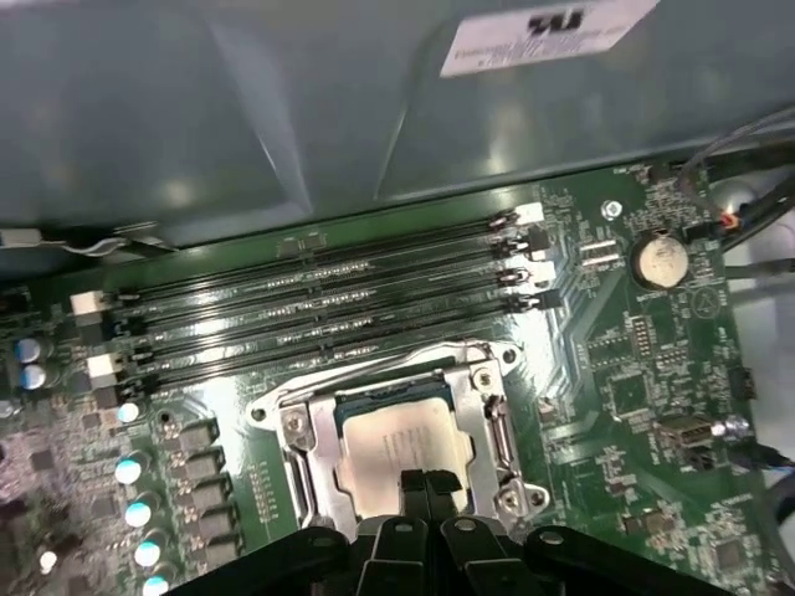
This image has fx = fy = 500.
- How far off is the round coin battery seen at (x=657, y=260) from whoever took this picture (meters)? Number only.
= 0.187
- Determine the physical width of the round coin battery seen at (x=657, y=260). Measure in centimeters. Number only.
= 2.3
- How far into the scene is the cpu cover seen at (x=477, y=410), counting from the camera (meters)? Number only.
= 0.178
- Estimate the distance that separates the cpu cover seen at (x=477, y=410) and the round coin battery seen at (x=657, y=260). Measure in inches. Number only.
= 3.5
